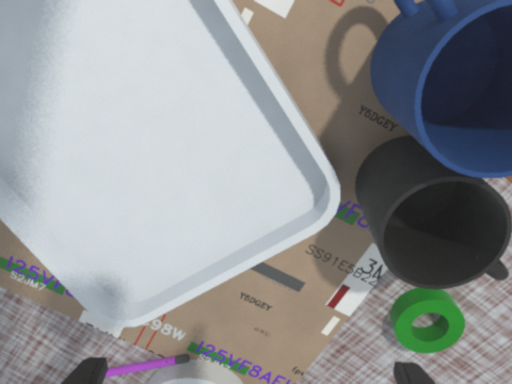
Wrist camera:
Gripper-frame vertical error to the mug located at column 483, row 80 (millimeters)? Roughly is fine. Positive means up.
+42
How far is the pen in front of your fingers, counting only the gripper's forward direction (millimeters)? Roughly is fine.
235
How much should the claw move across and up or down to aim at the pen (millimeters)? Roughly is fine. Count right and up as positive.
-100, -238
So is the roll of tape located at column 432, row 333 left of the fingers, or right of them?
right
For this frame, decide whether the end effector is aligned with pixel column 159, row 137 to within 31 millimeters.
no
